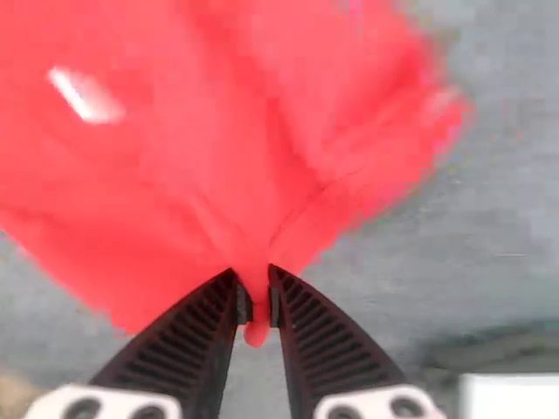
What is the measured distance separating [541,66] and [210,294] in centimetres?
16.6

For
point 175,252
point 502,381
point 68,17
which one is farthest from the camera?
point 502,381

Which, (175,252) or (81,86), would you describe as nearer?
(81,86)

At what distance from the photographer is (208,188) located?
165 millimetres

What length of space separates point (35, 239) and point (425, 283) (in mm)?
184

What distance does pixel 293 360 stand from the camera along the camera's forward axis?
0.298ft

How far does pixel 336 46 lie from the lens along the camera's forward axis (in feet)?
0.496

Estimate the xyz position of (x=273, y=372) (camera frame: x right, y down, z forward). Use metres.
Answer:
(-0.008, 0.089, 0.216)

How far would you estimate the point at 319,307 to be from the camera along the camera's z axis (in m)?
0.109

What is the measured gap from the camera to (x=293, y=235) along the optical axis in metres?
0.171

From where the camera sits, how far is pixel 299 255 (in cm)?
17.5

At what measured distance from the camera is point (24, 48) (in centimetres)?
14.5

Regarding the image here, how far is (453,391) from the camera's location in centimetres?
19.7

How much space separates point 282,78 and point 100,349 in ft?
0.524

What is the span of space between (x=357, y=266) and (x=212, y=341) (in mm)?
116

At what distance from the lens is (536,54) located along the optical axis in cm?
16.6

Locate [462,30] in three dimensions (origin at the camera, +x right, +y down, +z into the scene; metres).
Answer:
(0.071, -0.072, 0.159)

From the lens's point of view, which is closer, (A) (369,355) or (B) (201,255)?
(A) (369,355)

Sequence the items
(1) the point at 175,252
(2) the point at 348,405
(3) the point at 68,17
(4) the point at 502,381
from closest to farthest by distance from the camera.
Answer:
(2) the point at 348,405 < (3) the point at 68,17 < (1) the point at 175,252 < (4) the point at 502,381

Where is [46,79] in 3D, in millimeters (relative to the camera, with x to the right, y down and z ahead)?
(-92, -50, 150)

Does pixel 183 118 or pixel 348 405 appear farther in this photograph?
pixel 183 118

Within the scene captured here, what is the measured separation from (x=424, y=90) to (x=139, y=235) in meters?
0.133

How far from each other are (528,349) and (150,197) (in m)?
0.205
